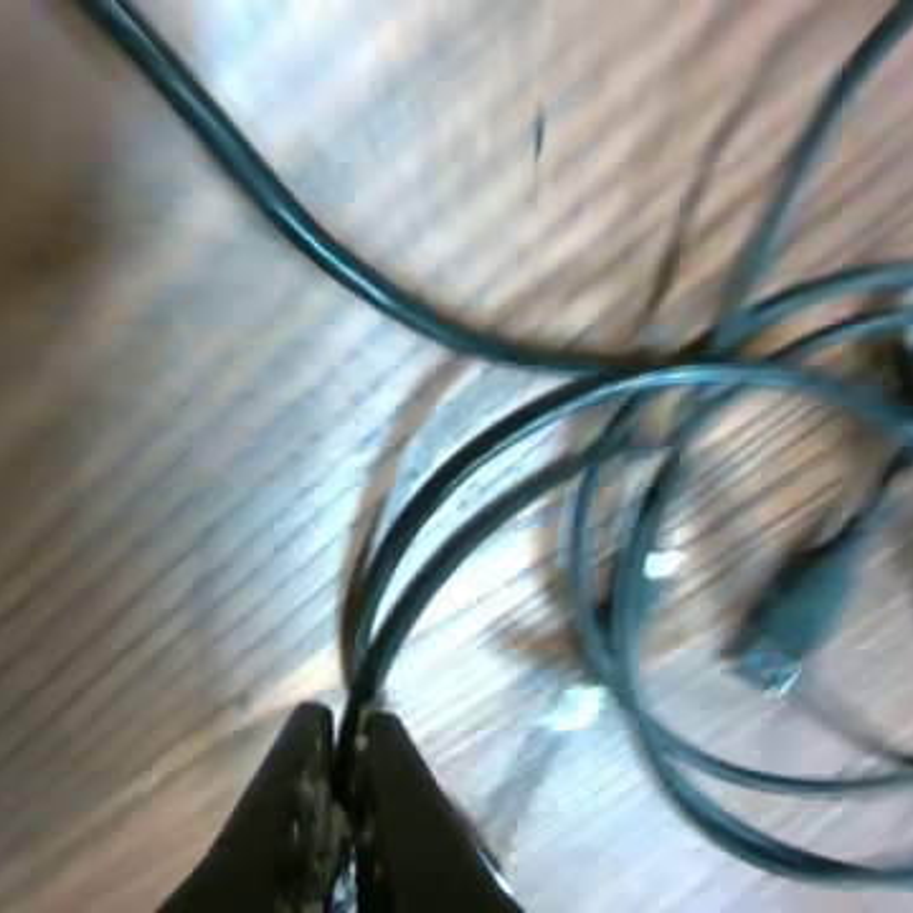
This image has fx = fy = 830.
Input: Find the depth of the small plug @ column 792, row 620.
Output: ~20.3 cm
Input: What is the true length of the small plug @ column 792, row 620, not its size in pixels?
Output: ~5.1 cm
